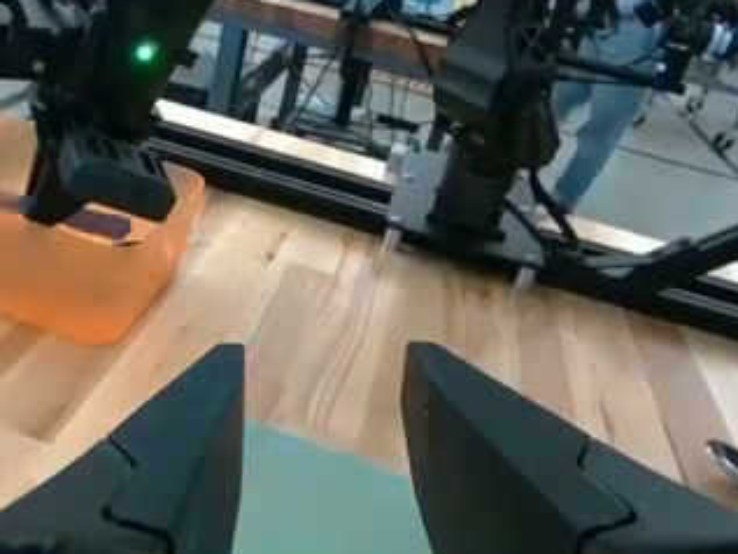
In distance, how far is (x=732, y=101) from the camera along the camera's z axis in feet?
17.538

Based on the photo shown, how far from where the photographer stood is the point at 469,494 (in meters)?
0.084

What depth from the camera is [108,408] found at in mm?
360

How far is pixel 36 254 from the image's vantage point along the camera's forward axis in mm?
375

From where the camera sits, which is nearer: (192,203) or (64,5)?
(64,5)

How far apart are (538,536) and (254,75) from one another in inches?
77.51

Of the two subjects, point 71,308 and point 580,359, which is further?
point 580,359

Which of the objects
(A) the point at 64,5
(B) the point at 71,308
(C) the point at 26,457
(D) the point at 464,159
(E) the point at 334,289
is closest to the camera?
(C) the point at 26,457

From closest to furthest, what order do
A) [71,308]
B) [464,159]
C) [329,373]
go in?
[71,308] < [329,373] < [464,159]

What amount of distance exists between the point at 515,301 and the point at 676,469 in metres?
0.174

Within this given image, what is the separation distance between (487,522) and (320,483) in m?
0.287

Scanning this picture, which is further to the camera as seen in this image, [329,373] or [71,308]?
[329,373]

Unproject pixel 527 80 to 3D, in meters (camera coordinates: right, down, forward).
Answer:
(0.108, -0.138, 0.542)

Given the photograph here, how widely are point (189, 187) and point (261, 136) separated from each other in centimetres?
27.9

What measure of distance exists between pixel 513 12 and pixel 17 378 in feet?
1.294

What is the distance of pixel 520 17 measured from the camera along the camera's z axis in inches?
20.81

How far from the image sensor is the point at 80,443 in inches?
13.21

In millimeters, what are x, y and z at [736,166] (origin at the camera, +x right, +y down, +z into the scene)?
(1986, -612, 4395)

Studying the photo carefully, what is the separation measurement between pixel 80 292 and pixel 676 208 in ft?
11.268

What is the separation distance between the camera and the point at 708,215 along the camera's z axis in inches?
138.57

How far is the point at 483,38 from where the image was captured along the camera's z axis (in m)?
0.541

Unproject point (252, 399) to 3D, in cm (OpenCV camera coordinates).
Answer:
(-6.3, 6.5, 40.0)

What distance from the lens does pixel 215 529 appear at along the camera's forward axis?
0.253ft
